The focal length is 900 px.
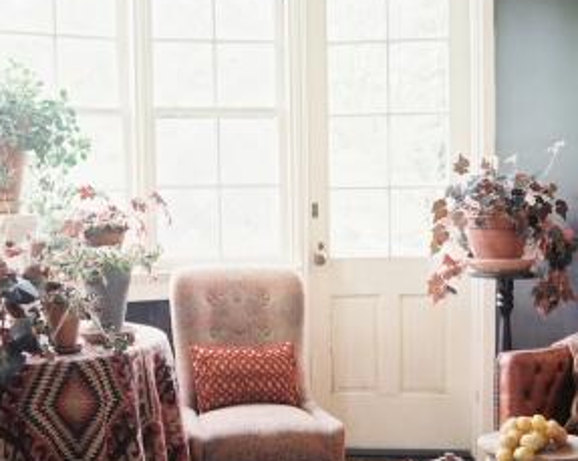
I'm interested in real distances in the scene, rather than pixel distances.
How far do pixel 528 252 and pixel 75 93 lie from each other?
90.5 inches

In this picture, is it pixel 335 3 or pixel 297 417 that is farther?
pixel 335 3

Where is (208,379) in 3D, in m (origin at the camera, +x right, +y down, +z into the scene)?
(-0.35, 0.65, 3.87)

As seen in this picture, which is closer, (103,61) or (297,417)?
(297,417)

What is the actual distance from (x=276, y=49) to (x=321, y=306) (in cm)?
137

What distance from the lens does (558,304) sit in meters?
4.16

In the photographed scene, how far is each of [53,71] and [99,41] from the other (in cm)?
30

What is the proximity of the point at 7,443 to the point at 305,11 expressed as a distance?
2.81 m

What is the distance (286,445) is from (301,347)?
69 centimetres

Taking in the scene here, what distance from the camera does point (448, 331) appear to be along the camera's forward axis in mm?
4698

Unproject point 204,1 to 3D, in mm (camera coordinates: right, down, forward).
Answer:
(-443, -1190, 4684)

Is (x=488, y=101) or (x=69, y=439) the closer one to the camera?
(x=69, y=439)

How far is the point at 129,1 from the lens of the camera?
453 cm

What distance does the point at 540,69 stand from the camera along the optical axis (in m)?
4.48

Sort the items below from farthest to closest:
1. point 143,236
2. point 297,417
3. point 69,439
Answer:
1. point 143,236
2. point 297,417
3. point 69,439

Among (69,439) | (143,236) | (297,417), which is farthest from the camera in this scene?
(143,236)

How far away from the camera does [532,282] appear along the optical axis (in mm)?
4482

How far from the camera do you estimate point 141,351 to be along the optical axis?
319 centimetres

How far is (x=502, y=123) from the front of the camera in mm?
4666

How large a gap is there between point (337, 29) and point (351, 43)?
106mm

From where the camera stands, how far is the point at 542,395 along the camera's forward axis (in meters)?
3.58

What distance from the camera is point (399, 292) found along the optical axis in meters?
4.72

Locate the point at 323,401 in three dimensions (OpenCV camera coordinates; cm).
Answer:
(18, 90, 472)
